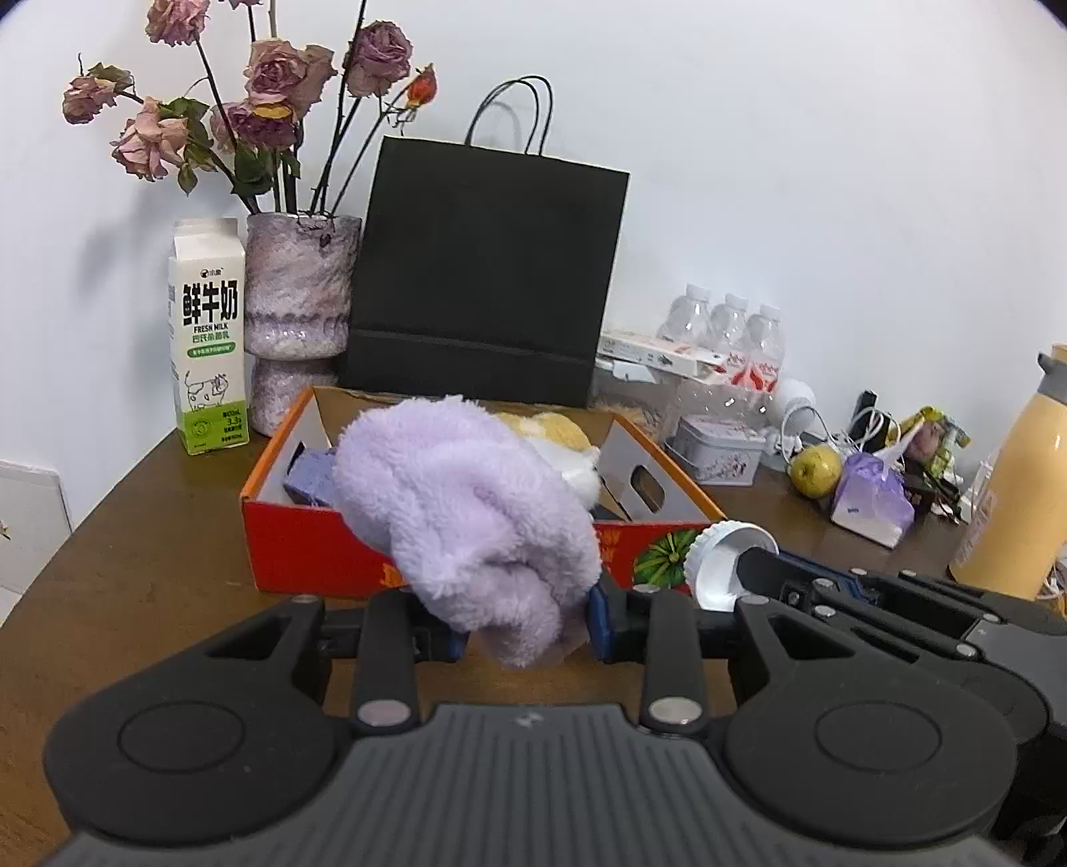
Which direction of camera yaw, right or left, would bring the orange-edged cardboard box seen at (301, 549) closer to the middle of the image?

left

Which way must the camera pan, left or right, for the milk carton seen at (205, 305) to arrive at the middle of the frame?

left

